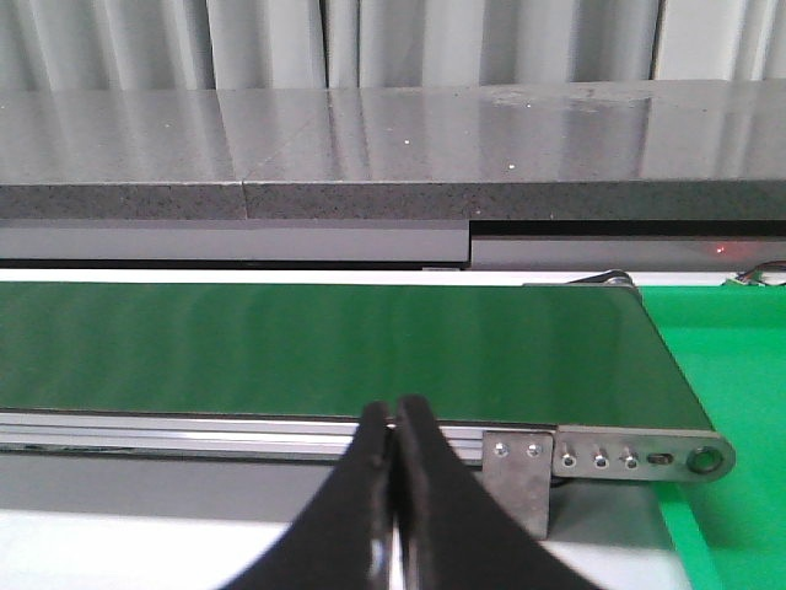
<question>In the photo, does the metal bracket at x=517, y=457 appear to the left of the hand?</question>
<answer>No</answer>
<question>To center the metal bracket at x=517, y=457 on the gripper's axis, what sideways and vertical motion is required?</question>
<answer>Right 58 mm and down 112 mm</answer>
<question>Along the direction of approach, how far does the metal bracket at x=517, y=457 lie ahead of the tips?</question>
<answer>148 mm</answer>
